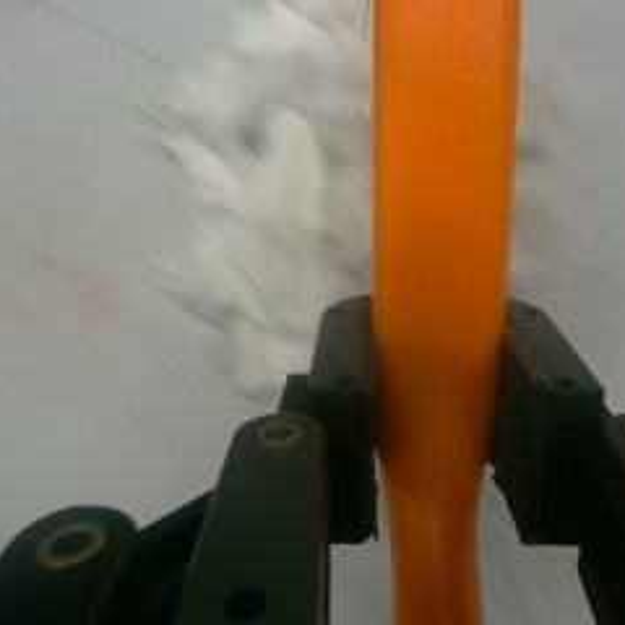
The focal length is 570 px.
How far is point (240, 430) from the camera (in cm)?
7.2
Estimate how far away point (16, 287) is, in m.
0.23
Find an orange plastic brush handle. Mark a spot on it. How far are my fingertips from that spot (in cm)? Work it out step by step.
Where the fingertips would meet: at (424, 344), depth ≈ 11.2 cm
Orange plastic brush handle: at (444, 196), depth ≈ 8.4 cm
Ahead = object depth - fingertip depth = 8.4 - 11.2 = -2.8 cm
Right of the fingertips ≈ 0.1 cm
Down from the fingertips ≈ -2.4 cm
Distance = √(ahead² + right² + down²) = √((-2.8)² + 0.1² + (-2.4)²) = 3.7 cm
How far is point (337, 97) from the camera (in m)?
0.20
